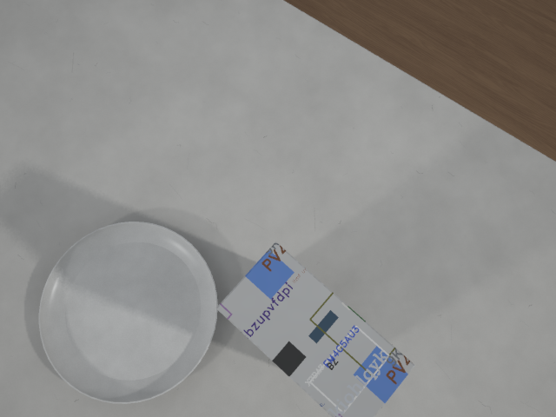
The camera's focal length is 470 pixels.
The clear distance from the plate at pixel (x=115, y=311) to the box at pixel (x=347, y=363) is 1.9 centimetres.
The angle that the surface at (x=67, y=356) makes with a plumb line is 64°.
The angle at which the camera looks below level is 78°.
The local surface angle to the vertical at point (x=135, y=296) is 90°.
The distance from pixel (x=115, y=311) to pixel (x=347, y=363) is 26.1 centimetres.
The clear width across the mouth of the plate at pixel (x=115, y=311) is 15.5 centimetres.
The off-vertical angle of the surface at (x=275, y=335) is 90°.
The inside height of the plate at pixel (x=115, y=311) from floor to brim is 1.4 centimetres.
